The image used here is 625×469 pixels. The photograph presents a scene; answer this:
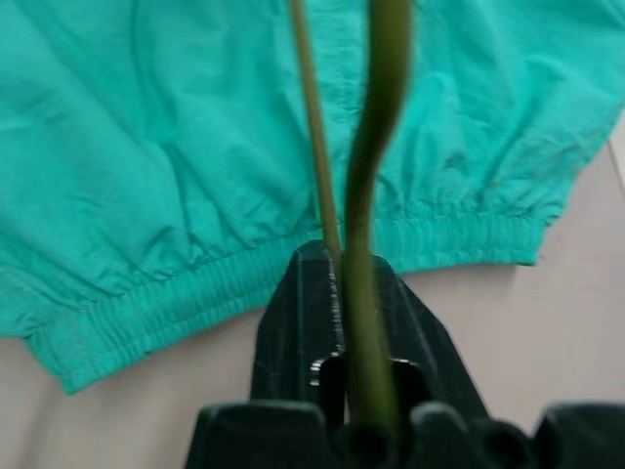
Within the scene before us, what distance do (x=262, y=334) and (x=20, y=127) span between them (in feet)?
0.406

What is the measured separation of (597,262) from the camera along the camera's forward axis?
229 mm

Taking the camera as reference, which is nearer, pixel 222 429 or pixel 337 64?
pixel 222 429

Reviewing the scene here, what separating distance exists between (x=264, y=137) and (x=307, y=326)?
8.5cm

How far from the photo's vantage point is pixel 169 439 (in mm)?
159

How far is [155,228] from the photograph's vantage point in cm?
12.7

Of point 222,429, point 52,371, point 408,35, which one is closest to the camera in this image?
point 222,429

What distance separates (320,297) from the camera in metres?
0.069

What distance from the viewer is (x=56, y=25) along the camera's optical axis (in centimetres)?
14.5

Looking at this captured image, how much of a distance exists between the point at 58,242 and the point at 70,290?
17 millimetres

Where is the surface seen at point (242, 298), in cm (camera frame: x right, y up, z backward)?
(-2.2, -2.1, -12.4)

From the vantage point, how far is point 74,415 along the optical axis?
0.496 feet

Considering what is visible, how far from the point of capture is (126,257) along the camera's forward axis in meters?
0.128

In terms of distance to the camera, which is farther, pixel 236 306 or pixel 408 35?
pixel 236 306

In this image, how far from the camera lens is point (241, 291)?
0.123 meters

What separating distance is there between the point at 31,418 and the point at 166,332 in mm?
73

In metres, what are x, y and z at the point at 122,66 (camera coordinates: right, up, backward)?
(-0.073, 0.064, -0.147)

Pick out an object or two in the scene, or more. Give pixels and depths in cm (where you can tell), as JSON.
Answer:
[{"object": "elastic waistband", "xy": [166, 304], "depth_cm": 13.0}, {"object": "wire", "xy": [359, 196]}]
